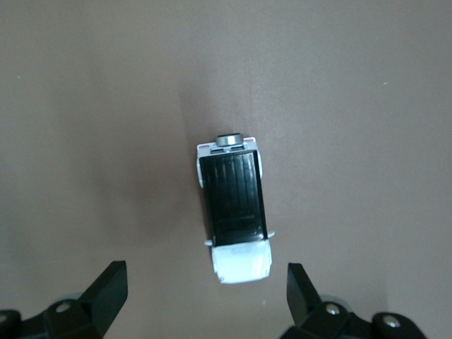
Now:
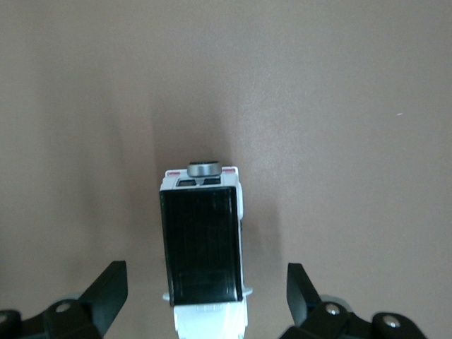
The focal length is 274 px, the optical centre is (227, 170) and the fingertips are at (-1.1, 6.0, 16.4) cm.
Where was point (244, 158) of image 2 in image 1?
[258, 130]
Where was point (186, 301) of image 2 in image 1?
[224, 243]
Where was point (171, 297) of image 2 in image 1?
[213, 241]
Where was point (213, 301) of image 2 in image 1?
[245, 242]
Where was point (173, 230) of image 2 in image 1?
[212, 184]
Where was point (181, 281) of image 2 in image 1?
[220, 226]
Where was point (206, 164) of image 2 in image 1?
[231, 135]
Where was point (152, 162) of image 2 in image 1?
[184, 140]
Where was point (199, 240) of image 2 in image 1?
[233, 190]
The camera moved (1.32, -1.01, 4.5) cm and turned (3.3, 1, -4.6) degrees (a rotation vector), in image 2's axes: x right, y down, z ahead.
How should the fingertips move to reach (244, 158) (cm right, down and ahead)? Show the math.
Match in image 1: (258, 130)
Lens distortion: small, but the parallax is too slight for a reliable depth
Depth ≈ 19.8 cm
Right of the camera = (x − centre x) × depth / focal length = (244 − 227) × 19.8 / 274 = 1.2 cm
Down from the camera = (y − centre y) × depth / focal length = (158 − 170) × 19.8 / 274 = -0.9 cm
From the fingertips = (right, down, depth) − fingertips = (1.2, -0.9, 19.8) − (-1.1, 6.0, 16.4) = (2.3, -6.9, 3.4) cm
Would the fingertips close on that exact spot? no
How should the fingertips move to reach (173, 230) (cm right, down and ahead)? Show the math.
Match in image 1: (212, 184)
Lens distortion: small
With the camera's turn undone = (212, 184) rotated by (-3.3, -1, 4.6) degrees = (205, 198)
Shift in x = 205 − 173 = 32 px
Pixels from centre = 205 − 227 = -22 px
Depth = (focal length × move right − pixels from centre × move ahead) / shift = (274 × 1.32 − (-22) × 4.5) / 32 = (361.68 − (-99)) / 32 = 460.68 / 32 = 14.4 cm
Right of the camera = (x − centre x) × depth / focal length = (173 − 227) × 14.4 / 274 = -2.8 cm
Down from the camera = (y − centre y) × depth / focal length = (230 − 170) × 14.4 / 274 = 3.2 cm
From the fingertips = (right, down, depth) − fingertips = (-2.8, 3.2, 14.4) − (-1.1, 6.0, 16.4) = (-1.7, -2.8, -2.0) cm
Would the fingertips close on that exact spot? no
